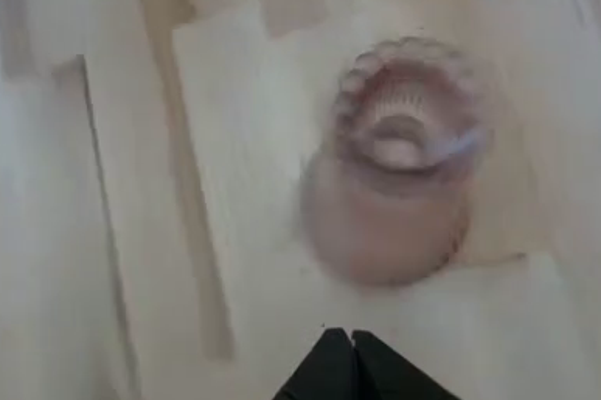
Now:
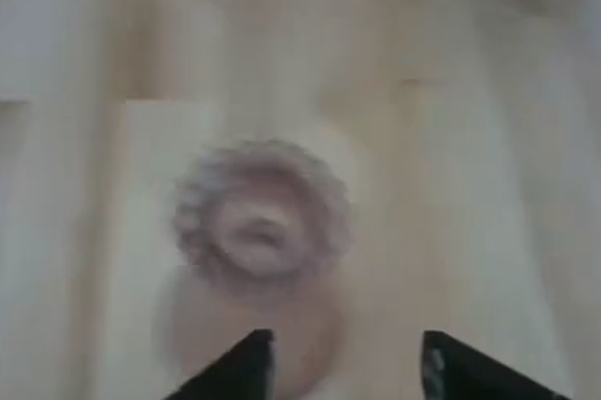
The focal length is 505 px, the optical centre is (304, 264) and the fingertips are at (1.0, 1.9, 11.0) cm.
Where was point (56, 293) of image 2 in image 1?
[168, 222]
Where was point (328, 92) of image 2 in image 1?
out of view
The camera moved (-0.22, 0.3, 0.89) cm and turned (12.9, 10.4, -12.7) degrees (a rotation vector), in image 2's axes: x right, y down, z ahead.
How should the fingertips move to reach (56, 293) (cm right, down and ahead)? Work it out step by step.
Same point in image 1: (168, 222)
Lens distortion: small
Without the rotation = (168, 222) rotated by (-12.9, -10.4, 12.7) degrees = (65, 295)
Parallax in x = 65 − 56 = 9 px, too small to triangulate
Depth ≈ 18.9 cm
Right of the camera = (x − centre x) × depth ÷ focal length = (56 − 304) × 18.9 ÷ 505 = -9.3 cm
Down from the camera = (y − centre y) × depth ÷ focal length = (293 − 264) × 18.9 ÷ 505 = 1.1 cm
From the fingertips = (right, down, depth) − fingertips = (-9.3, 1.1, 18.9) − (1.0, 1.9, 11.0) = (-10.3, -0.8, 7.9) cm
Is that point where the fingertips would close? no
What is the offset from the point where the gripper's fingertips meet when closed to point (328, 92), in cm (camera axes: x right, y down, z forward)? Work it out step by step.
Same point in image 1: out of view, so can't triangulate
Depth ≈ 23.8 cm
Right of the camera = (x − centre x) × depth ÷ focal length = (328 − 304) × 23.8 ÷ 505 = 1.1 cm
Down from the camera = (y − centre y) × depth ÷ focal length = (92 − 264) × 23.8 ÷ 505 = -8.1 cm
From the fingertips = (right, down, depth) − fingertips = (1.1, -8.1, 23.8) − (1.0, 1.9, 11.0) = (0.1, -10.0, 12.8) cm
Is that point where the fingertips would close? no
